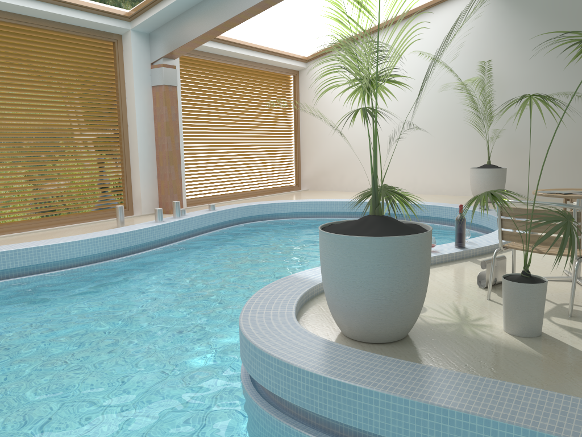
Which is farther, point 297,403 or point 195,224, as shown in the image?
point 195,224

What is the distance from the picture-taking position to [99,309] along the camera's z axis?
14.5 ft

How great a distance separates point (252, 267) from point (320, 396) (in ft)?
11.8

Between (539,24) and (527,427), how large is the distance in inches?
384

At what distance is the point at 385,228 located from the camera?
2.82 meters

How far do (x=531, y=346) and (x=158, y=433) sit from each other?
6.70ft

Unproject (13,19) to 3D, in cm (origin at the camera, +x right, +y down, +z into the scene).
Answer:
(-379, -272, 688)

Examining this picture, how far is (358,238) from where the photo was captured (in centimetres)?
268

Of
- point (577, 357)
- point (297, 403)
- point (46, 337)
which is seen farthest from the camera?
point (46, 337)

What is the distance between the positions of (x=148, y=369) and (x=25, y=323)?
5.11 ft

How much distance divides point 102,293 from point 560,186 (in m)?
8.67

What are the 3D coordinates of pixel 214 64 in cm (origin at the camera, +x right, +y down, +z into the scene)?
(-159, -321, 1050)

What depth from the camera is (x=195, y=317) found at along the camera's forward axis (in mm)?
4163

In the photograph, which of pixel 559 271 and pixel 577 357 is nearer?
pixel 577 357

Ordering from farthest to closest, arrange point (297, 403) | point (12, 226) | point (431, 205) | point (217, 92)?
1. point (217, 92)
2. point (431, 205)
3. point (12, 226)
4. point (297, 403)

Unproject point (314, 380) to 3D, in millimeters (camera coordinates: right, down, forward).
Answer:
(111, 761, 2364)

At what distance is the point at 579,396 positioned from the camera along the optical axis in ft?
7.35

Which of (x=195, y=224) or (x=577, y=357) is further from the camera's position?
(x=195, y=224)

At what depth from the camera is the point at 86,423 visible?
8.49 ft

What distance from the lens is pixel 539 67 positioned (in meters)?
9.71

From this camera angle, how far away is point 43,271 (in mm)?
5826

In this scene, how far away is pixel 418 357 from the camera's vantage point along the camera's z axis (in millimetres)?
2690

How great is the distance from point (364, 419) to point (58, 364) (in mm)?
2145
